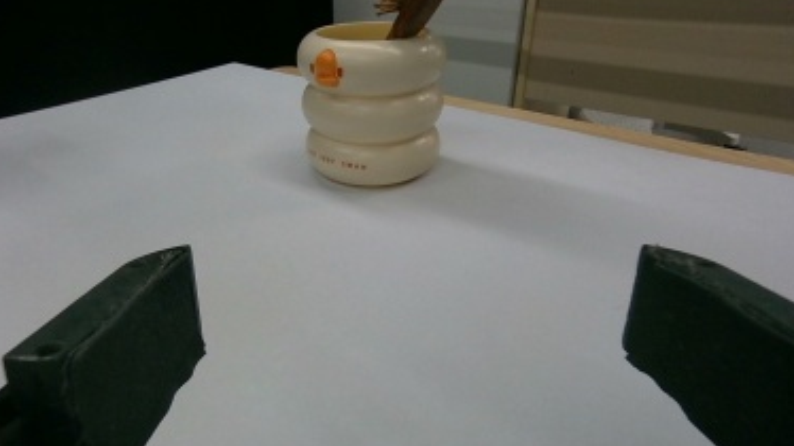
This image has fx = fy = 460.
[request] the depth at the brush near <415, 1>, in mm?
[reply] 273
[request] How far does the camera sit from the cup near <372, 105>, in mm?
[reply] 301
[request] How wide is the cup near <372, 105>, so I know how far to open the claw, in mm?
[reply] 98
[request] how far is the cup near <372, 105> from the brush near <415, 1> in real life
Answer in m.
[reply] 0.066
